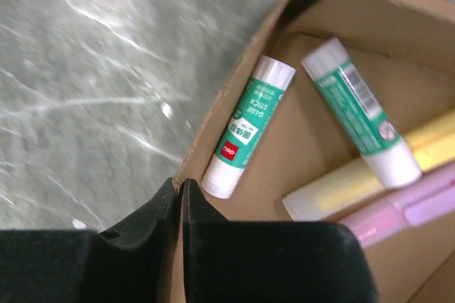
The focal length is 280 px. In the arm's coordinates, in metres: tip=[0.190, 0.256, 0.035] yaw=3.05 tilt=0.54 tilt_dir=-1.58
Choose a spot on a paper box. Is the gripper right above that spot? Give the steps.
Paper box: pixel (397, 34)
Spot straight below the gripper: (185, 164)
Error right in the image ≈ 0.096 m
Error up in the image ≈ 0.075 m
Image right, in the arm's axes = (cos(yaw), sin(yaw)) = (cos(3.05), sin(3.05)) = (-0.996, 0.091)
Image up, in the arm's axes = (-sin(yaw), cos(yaw)) = (-0.091, -0.996)
Move = error right * image right + error up * image up = 0.096 * (-0.996, 0.091) + 0.075 * (-0.091, -0.996) = (-0.102, -0.066) m
Target = tip + move = (0.190, 0.256) + (-0.102, -0.066) = (0.088, 0.190) m
Distance to move = sqrt((-0.102)^2 + (-0.066)^2) = 0.121 m
Lined up (within 0.02 m)? 0.121 >= 0.02, so no
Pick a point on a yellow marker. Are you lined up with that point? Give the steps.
Yellow marker: pixel (350, 185)
Spot straight below the gripper: (185, 164)
Error right in the image ≈ 0.096 m
Error up in the image ≈ -0.003 m
Image right, in the arm's axes = (cos(yaw), sin(yaw)) = (cos(3.05), sin(3.05)) = (-0.996, 0.091)
Image up, in the arm's axes = (-sin(yaw), cos(yaw)) = (-0.091, -0.996)
Move = error right * image right + error up * image up = 0.096 * (-0.996, 0.091) + (-0.003) * (-0.091, -0.996) = (-0.095, 0.012) m
Target = tip + move = (0.190, 0.256) + (-0.095, 0.012) = (0.095, 0.268) m
Distance to move = sqrt((-0.095)^2 + 0.012^2) = 0.096 m
Lined up (within 0.02 m)? 0.096 >= 0.02, so no
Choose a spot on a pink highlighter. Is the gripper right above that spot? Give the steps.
Pink highlighter: pixel (423, 202)
Spot straight below the gripper: (185, 164)
Error right in the image ≈ 0.138 m
Error up in the image ≈ -0.013 m
Image right, in the arm's axes = (cos(yaw), sin(yaw)) = (cos(3.05), sin(3.05)) = (-0.996, 0.091)
Image up, in the arm's axes = (-sin(yaw), cos(yaw)) = (-0.091, -0.996)
Move = error right * image right + error up * image up = 0.138 * (-0.996, 0.091) + (-0.013) * (-0.091, -0.996) = (-0.136, 0.026) m
Target = tip + move = (0.190, 0.256) + (-0.136, 0.026) = (0.054, 0.282) m
Distance to move = sqrt((-0.136)^2 + 0.026^2) = 0.138 m
Lined up (within 0.02 m)? 0.138 >= 0.02, so no
